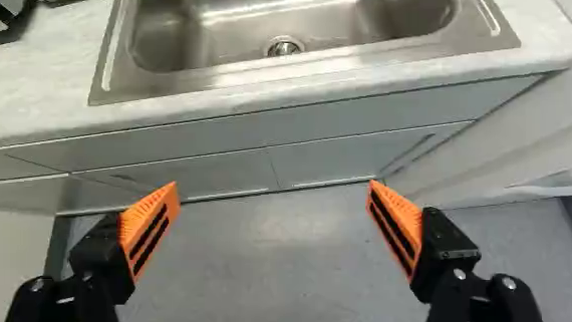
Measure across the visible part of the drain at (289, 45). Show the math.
True size ≈ 7.9 cm
Edges: (269, 47), (301, 44)
Size in the image = √((301 − 269)² + (47 − 44)²) = 32 px
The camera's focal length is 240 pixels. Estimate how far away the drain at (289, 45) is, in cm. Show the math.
Depth = focal length × true size / size in the image = 240 × 7.9 / 32 = 59.2 cm
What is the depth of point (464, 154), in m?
0.446
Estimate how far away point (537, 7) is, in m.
0.316
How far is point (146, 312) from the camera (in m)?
0.789
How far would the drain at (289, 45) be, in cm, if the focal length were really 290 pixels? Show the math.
Depth = focal length × true size / size in the image = 290 × 7.9 / 32 = 71.6 cm
